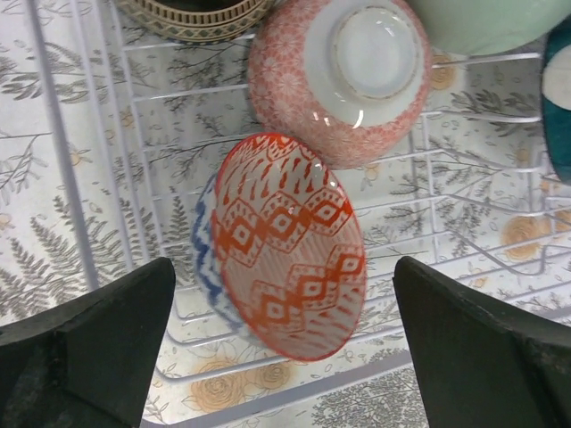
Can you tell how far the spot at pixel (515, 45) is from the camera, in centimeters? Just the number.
22.9

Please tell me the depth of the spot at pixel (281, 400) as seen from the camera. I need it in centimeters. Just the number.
29.7

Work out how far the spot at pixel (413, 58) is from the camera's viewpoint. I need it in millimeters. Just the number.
204

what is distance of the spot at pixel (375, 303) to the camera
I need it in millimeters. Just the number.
307

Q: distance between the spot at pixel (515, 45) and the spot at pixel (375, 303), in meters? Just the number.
0.200

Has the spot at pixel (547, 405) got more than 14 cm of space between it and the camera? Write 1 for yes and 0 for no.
0

